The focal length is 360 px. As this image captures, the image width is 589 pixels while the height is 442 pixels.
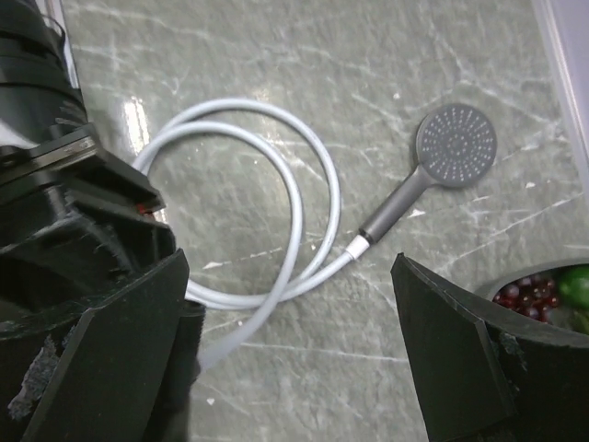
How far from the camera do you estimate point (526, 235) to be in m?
0.556

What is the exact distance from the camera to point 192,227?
1.597 ft

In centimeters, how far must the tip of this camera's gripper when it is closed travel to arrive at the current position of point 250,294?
35.8

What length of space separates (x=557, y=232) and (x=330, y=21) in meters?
0.478

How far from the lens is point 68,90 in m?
0.154

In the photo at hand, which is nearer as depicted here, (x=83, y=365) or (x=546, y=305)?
(x=83, y=365)

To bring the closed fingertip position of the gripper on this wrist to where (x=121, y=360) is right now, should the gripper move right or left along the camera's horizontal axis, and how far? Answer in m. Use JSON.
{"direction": "left", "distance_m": 0.043}

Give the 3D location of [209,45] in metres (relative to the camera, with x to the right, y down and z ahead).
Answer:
(-0.130, -0.244, 0.507)

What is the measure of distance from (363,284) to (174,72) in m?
0.397

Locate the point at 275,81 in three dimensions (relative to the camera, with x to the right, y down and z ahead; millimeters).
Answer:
(-37, -197, 516)

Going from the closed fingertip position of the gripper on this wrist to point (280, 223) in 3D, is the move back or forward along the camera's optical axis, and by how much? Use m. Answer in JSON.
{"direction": "forward", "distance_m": 0.355}

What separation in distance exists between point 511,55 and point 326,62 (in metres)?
0.305

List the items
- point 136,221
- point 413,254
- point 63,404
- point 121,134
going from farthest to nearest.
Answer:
point 413,254 → point 121,134 → point 136,221 → point 63,404

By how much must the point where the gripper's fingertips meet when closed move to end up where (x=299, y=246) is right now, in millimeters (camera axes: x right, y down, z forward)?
(3, 20, 357)

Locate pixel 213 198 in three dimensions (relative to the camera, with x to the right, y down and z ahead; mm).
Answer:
(-120, -28, 493)

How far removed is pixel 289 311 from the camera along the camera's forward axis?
1.633ft

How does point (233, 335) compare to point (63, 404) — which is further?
point (233, 335)

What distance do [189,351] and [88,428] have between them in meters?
0.065

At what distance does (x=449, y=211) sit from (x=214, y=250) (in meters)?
0.347

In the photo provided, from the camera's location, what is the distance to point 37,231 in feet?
0.337

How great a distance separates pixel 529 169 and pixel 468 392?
0.592m

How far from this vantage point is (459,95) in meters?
0.556

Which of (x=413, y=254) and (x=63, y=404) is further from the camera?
(x=413, y=254)

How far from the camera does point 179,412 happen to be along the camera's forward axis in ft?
0.476

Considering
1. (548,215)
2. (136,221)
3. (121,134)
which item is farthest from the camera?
(548,215)

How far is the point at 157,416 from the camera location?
138mm

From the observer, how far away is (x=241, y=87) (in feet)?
1.670
